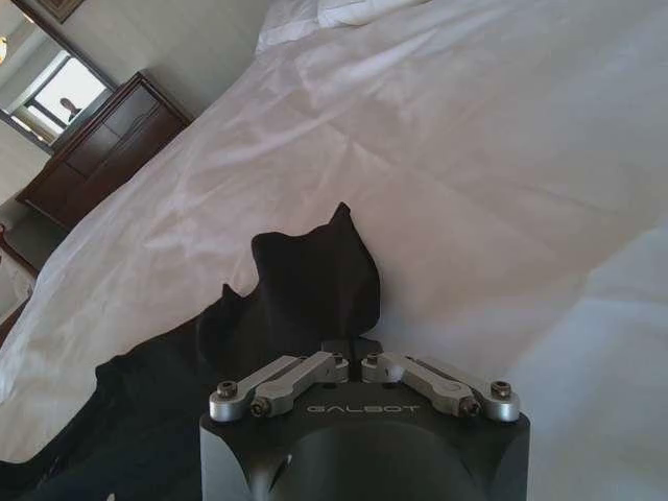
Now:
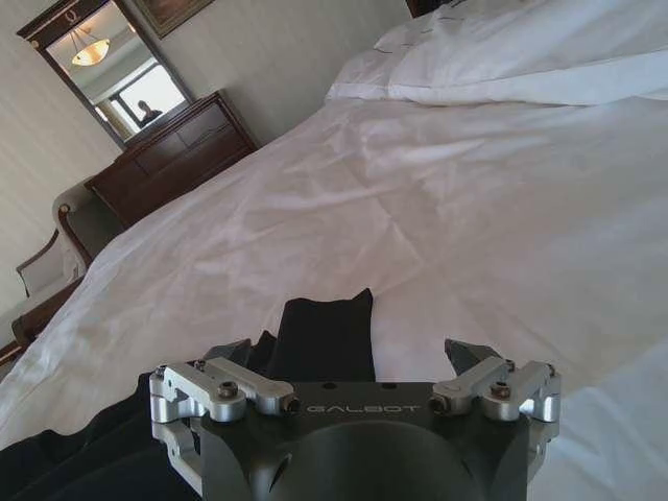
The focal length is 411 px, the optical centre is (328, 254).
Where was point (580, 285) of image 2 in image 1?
[595, 129]
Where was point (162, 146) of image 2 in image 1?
[92, 142]
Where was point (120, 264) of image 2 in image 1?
[67, 267]
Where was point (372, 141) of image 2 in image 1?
[311, 72]
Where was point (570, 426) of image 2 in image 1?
[632, 285]
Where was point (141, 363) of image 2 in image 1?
[100, 358]
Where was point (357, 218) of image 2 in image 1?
[311, 149]
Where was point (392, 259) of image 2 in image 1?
[360, 177]
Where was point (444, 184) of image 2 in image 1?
[400, 86]
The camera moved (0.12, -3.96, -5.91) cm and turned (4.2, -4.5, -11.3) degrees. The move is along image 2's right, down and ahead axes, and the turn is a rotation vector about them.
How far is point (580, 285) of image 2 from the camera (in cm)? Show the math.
In image 1: (595, 129)
Lens distortion: small
Corrected for the turn = (595, 129) rotated by (-4.2, 4.5, 11.3) degrees = (656, 215)
Shift in x = 656 - 580 = 76 px
Pixels from centre = 656 - 328 = 328 px
Depth = (focal length * move right - pixels from centre * move ahead) / shift = (411 * 0.12 - 328 * (-5.91)) / 76 = (49.32 - (-1938.48)) / 76 = 1987.8 / 76 = 26.2 cm
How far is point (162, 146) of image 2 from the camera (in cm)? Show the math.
In image 1: (92, 142)
Lens distortion: small
Corrected for the turn = (92, 142) rotated by (-4.2, 4.5, 11.3) degrees = (159, 139)
Shift in y = 139 - 146 = -7 px, too small to triangulate
Depth by eye: about 287.5 cm
